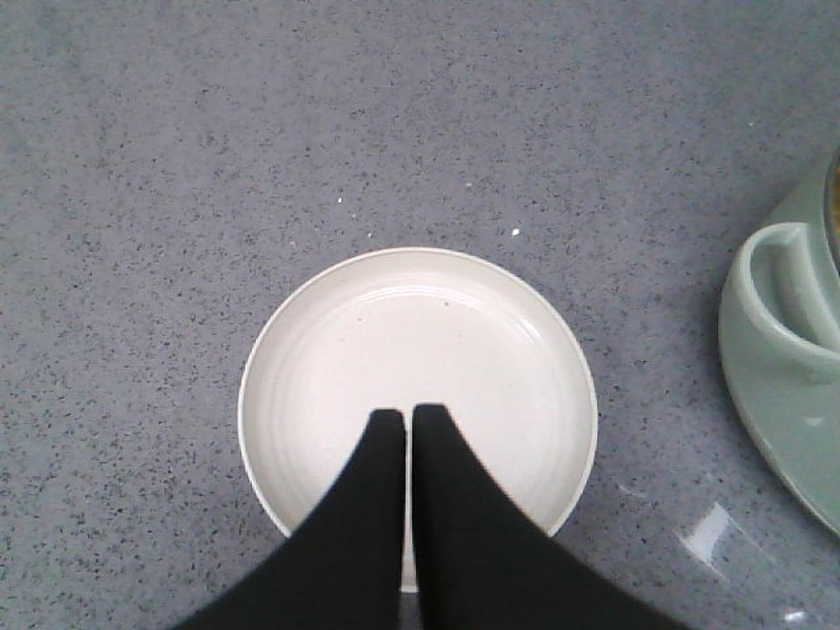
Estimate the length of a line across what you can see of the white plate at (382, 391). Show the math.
Actual size ≈ 19.4 cm
Edge pixels: (240, 392), (593, 390)
Size in pixels = √((593 − 240)² + (392 − 390)²) = 353 px
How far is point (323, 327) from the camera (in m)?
0.40
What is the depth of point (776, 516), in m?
0.35
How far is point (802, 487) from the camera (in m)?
0.32
